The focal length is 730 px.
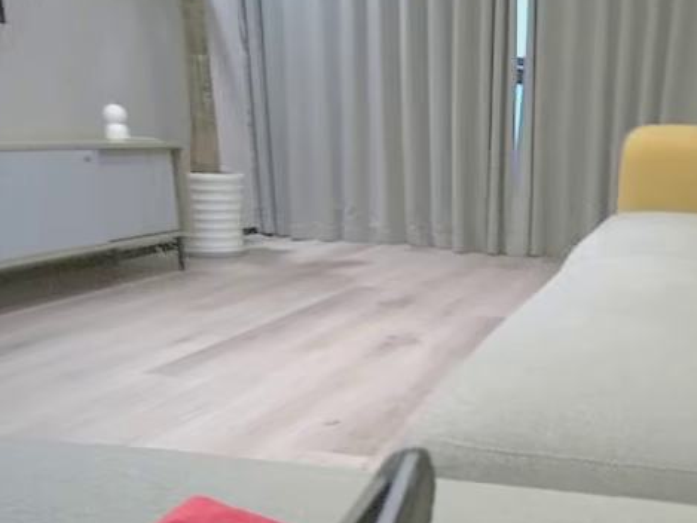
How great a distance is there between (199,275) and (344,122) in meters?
1.302

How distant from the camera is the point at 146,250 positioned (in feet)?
11.912

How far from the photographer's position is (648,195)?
2672mm

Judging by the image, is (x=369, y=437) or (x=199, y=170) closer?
(x=369, y=437)

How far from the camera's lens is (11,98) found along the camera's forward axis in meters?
3.068

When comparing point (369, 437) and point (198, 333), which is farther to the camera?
point (198, 333)

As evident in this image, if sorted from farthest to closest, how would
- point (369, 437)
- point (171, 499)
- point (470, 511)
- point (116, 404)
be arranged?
1. point (116, 404)
2. point (369, 437)
3. point (171, 499)
4. point (470, 511)

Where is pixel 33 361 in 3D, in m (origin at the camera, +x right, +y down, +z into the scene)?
(-0.765, 0.266, 2.104)

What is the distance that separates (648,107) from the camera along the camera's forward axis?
11.207ft

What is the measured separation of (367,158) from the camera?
13.293ft

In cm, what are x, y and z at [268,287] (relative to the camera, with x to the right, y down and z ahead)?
(-28.3, 10.5, 294.5)

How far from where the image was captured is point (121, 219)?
9.802 feet

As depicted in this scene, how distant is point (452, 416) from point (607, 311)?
0.410 m

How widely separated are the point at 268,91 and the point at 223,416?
2.805 meters

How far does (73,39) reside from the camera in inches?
130.00

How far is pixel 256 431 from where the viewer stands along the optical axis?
1565 mm

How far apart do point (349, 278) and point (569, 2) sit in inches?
65.73

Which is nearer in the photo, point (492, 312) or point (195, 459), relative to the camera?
point (195, 459)

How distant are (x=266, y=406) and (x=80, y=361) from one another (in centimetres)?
61.6

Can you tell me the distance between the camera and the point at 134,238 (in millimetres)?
3039

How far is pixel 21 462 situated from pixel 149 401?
125.7cm

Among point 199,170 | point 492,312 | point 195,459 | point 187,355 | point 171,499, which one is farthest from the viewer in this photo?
point 199,170

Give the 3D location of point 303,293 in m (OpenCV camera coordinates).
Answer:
(-0.156, 0.123, 2.889)
